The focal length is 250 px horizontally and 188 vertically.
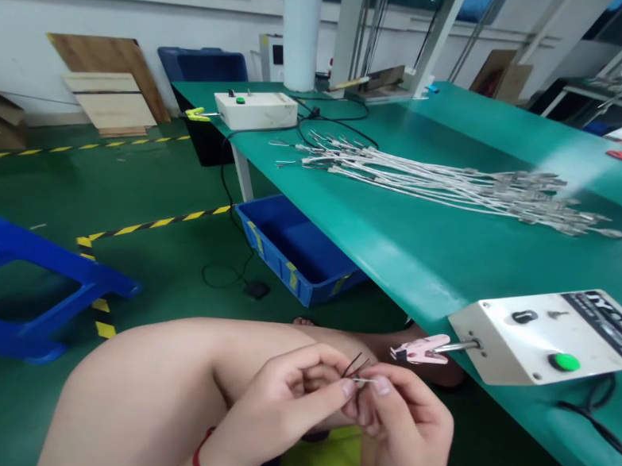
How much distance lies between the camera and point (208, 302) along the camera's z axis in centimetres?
96.4

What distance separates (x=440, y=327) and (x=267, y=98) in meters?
0.664

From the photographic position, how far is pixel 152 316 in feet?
3.054

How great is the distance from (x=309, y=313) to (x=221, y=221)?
74.4 centimetres

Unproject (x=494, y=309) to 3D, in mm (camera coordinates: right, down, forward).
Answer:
(173, 95, 215)

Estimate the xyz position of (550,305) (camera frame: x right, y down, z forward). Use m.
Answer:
(0.238, 0.095, 0.224)

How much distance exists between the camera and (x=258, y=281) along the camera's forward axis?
41.34 inches

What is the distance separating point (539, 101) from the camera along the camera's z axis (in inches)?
69.20

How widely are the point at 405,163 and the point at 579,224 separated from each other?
34.6cm

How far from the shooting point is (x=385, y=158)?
1.724ft

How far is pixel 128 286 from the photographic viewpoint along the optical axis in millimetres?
1016

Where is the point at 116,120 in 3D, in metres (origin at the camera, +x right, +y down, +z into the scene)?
(-1.263, -0.963, 1.846)

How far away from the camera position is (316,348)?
0.210 meters

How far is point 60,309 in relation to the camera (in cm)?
80.3

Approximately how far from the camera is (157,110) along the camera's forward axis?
196.3 centimetres
